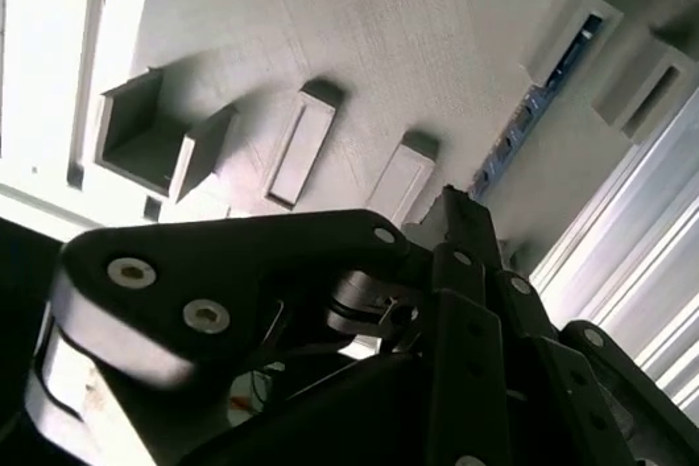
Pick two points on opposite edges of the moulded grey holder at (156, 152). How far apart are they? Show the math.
Physical span ≈ 4.9 cm
Edge pixels: (103, 103), (215, 162)
Span in pixels = √((215 − 103)² + (162 − 103)²) = 127 px
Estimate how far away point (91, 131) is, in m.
0.249
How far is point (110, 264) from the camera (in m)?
0.076
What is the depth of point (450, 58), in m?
0.213
